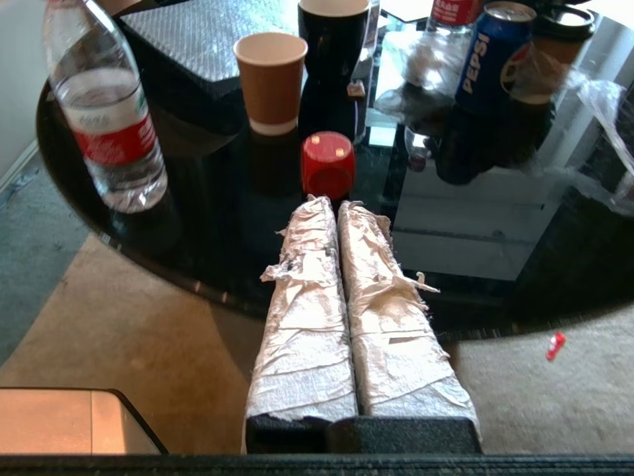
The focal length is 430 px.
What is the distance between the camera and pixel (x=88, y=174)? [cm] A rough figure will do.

about 44 cm

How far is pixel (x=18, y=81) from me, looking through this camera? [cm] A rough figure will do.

about 84 cm

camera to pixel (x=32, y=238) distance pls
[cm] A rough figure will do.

about 94 cm

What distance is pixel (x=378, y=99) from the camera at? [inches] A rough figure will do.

about 22 in

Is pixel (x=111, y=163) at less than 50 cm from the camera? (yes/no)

yes

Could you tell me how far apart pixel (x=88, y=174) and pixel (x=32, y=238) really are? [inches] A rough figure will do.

about 26 in

